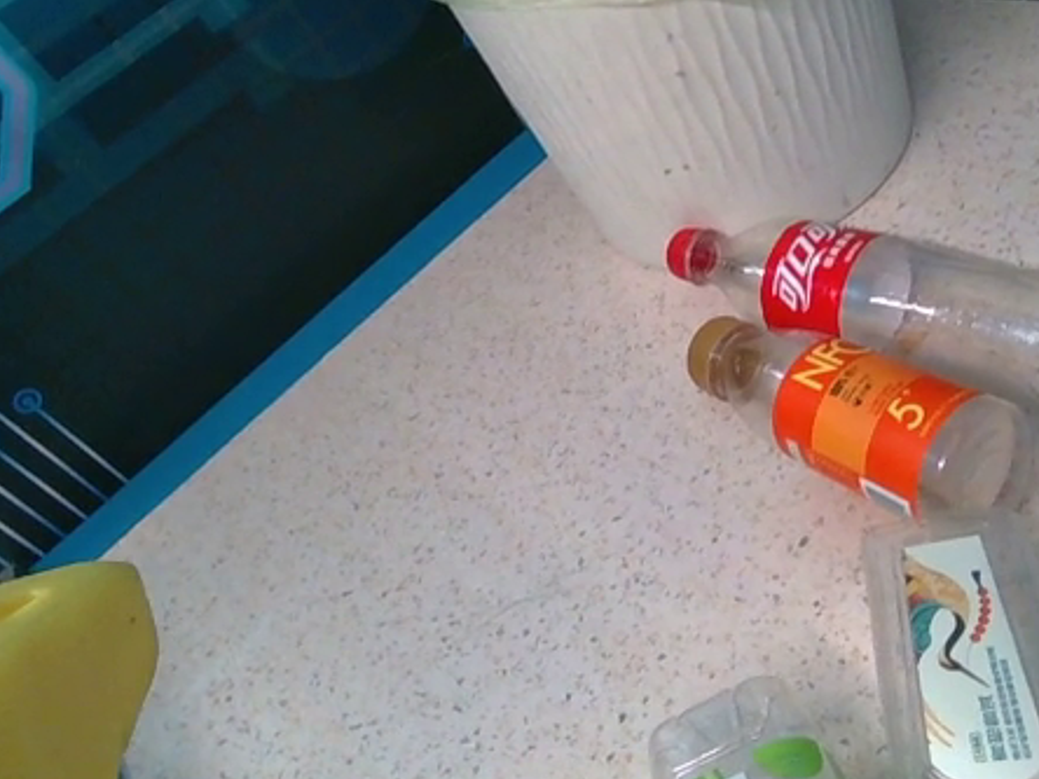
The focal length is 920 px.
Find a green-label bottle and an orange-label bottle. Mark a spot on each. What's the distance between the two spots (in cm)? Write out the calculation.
Green-label bottle: pixel (761, 773), depth ≈ 27.8 cm
Orange-label bottle: pixel (867, 410), depth ≈ 35.5 cm
Offset across the image ≈ 11.3 cm
Depth offset = 35.5 - 27.8 = 7.7 cm
Straight-line distance = √(offset across the image² + depth offset²) = √(11.3² + 7.7²) = 13.7 cm
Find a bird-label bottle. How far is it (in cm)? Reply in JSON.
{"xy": [984, 656], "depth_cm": 27.3}
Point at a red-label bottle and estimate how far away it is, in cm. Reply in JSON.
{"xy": [867, 281], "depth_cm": 41.0}
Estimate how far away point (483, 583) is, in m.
0.450
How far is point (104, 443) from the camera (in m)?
0.665
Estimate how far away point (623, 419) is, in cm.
49.1
